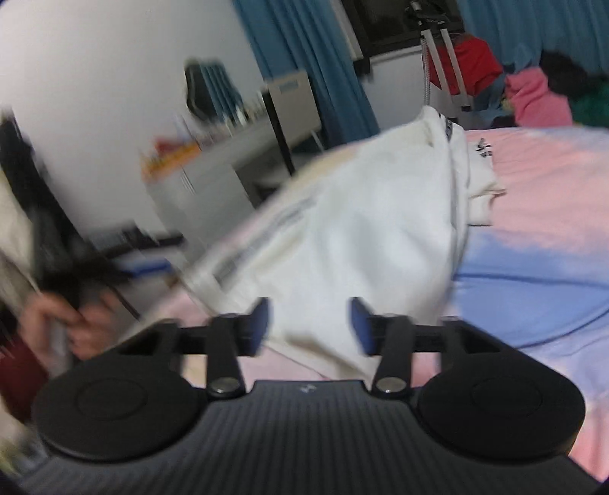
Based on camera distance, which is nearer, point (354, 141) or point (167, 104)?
point (167, 104)

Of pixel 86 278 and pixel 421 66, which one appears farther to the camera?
pixel 421 66

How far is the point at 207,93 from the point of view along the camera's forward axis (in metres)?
1.599

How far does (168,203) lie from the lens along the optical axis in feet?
3.946

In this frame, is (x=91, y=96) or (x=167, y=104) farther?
(x=167, y=104)

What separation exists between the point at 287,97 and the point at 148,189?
89.6 cm

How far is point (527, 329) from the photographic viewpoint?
0.204 metres

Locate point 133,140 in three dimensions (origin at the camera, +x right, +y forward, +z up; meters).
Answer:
(-1.010, 1.319, 0.567)

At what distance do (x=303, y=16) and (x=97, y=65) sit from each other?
1.315 metres

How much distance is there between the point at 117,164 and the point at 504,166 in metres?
1.686

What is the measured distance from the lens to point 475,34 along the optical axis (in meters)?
0.978

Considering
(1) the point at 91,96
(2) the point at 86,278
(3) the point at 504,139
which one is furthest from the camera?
(1) the point at 91,96

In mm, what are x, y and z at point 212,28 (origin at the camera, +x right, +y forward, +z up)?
(-710, 1539, 1538)

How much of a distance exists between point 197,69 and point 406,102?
54.24 inches

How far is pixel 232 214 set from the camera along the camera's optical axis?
1420 millimetres

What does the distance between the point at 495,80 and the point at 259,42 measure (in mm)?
1628

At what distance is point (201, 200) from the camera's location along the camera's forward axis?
1.272 meters

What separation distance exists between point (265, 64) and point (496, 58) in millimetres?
1599

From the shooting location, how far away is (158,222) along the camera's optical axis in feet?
4.812

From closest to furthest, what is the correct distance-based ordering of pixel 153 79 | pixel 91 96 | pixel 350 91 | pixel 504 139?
pixel 504 139 → pixel 91 96 → pixel 153 79 → pixel 350 91

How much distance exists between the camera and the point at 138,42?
117.8 centimetres

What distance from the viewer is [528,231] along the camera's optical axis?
0.286 meters

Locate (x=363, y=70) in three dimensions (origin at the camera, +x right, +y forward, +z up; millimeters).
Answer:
(345, 1582, 1103)
